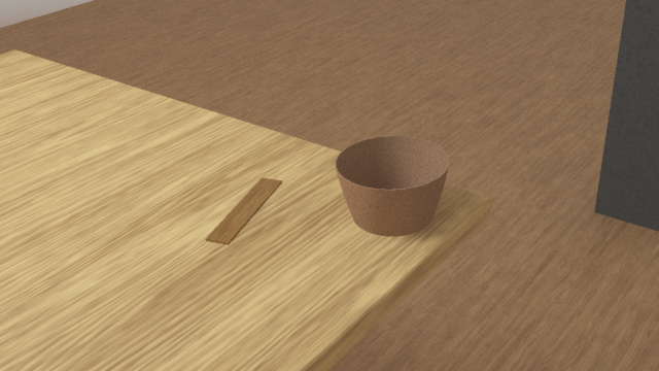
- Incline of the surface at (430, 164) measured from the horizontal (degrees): 77
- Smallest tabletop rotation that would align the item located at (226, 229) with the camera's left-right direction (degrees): 69
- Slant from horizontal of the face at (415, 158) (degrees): 78
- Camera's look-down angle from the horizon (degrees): 30
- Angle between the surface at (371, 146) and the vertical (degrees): 10
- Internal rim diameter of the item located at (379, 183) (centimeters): 12.8
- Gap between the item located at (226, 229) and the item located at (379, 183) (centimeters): 10.9
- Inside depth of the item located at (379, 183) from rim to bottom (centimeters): 6.9
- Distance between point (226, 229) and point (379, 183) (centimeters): 19.9
